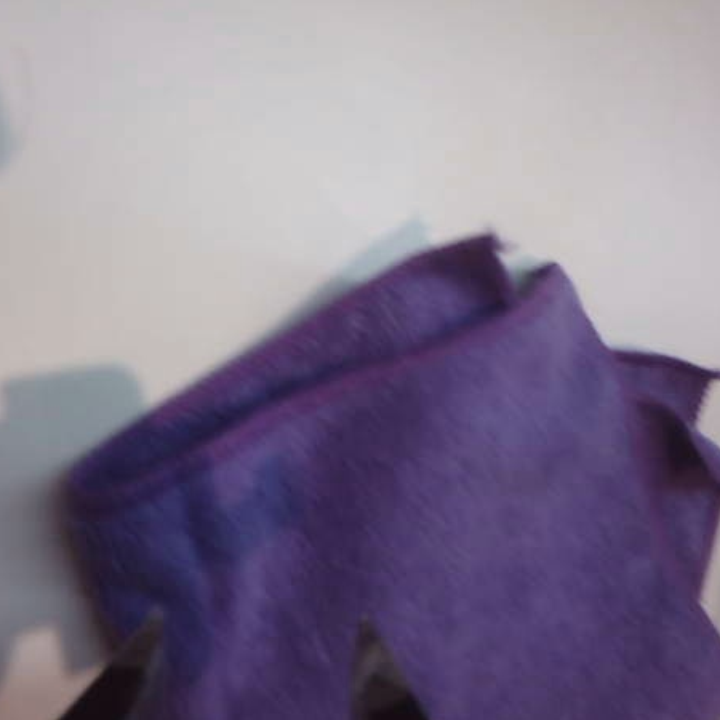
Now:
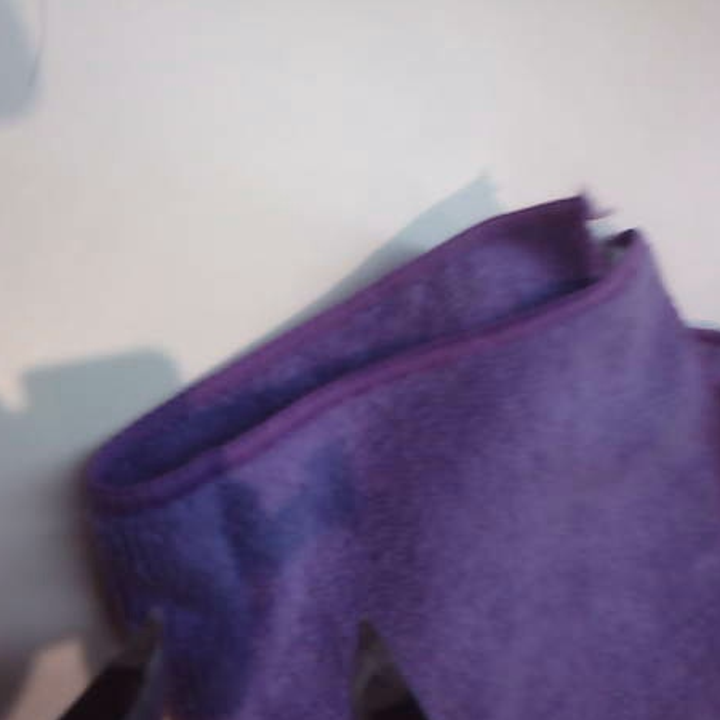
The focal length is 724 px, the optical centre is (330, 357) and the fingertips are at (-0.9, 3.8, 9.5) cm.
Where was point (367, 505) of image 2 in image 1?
[316, 509]
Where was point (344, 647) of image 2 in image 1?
[302, 641]
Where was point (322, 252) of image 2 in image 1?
[272, 286]
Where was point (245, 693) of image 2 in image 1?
[211, 681]
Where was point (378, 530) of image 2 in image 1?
[326, 531]
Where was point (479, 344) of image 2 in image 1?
[409, 364]
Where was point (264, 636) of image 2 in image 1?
[227, 628]
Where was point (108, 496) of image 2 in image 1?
[84, 499]
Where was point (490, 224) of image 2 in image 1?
[416, 260]
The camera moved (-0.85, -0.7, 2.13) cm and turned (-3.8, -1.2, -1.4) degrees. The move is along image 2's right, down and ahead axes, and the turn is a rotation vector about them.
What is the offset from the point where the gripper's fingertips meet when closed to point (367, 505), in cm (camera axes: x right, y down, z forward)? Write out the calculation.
Match in image 1: (316, 509)
Lens distortion: small
Corrected for the turn = (316, 509) rotated by (3.8, 1.2, 1.4) degrees = (328, 459)
Parallax in y = 459 - 505 = -46 px
Pixels from centre = 459 - 357 = 102 px
Depth = (focal length * move down - pixels from centre * move ahead) / parallax = (724 * (-0.7) - 102 * 2.13) / (-46) = (-506.8 - 217.26) / (-46) = -724.06 / (-46) = 15.7 cm
Right of the camera = (x - centre x) * depth / focal length = (367 - 330) * 15.7 / 724 = 0.8 cm
Down from the camera = (y - centre y) * depth / focal length = (505 - 357) * 15.7 / 724 = 3.2 cm
From the fingertips = (right, down, depth) - fingertips = (0.8, 3.2, 15.7) - (-0.9, 3.8, 9.5) = (1.7, -0.6, 6.2) cm
Between the fingers? no
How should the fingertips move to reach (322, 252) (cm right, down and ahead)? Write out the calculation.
Match in image 1: (272, 286)
Lens distortion: small
Corrected for the turn = (272, 286) rotated by (3.8, 1.2, 1.4) degrees = (289, 236)
Parallax in x = 289 - 322 = -33 px
Pixels from centre = 289 - 330 = -41 px
Depth = (focal length * move right - pixels from centre * move ahead) / parallax = (724 * (-0.85) - (-41) * 2.13) / (-33) = (-615.4 - (-87.33)) / (-33) = -528.07 / (-33) = 16.0 cm
Right of the camera = (x - centre x) * depth / focal length = (322 - 330) * 16.0 / 724 = -0.2 cm
Down from the camera = (y - centre y) * depth / focal length = (252 - 357) * 16.0 / 724 = -2.3 cm
From the fingertips = (right, down, depth) - fingertips = (-0.2, -2.3, 16.0) - (-0.9, 3.8, 9.5) = (0.7, -6.1, 6.5) cm
Between the fingers? no
